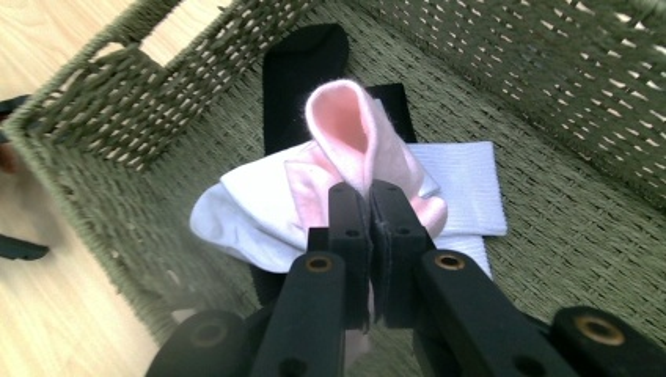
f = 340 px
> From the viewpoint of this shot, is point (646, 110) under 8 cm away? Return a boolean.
False
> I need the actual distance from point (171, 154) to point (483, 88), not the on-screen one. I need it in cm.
Approx. 26.7 cm.
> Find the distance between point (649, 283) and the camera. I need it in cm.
Approx. 22.1 cm.
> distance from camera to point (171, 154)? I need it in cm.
Approx. 30.2 cm.
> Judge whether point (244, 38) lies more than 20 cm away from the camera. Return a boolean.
True
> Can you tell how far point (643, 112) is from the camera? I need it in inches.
Approx. 7.3 in.
